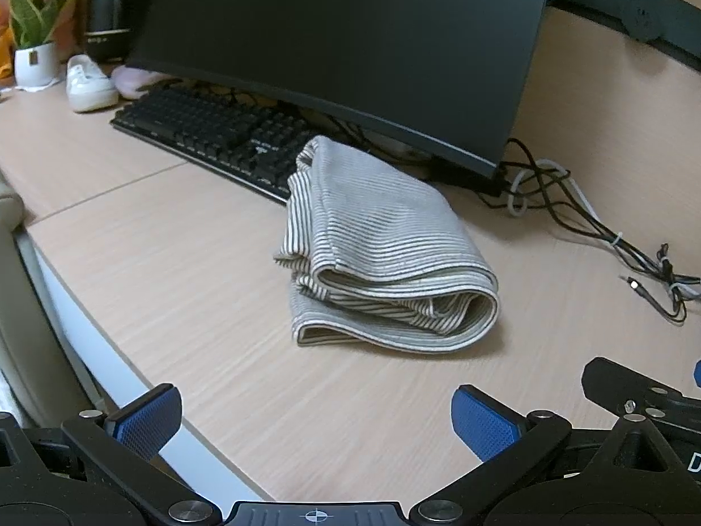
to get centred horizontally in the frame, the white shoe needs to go right.
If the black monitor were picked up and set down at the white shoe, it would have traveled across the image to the left.
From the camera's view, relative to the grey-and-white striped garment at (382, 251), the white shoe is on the left.
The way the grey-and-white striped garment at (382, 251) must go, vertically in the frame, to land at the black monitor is up.
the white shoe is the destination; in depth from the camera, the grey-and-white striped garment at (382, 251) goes farther
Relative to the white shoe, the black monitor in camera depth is closer.
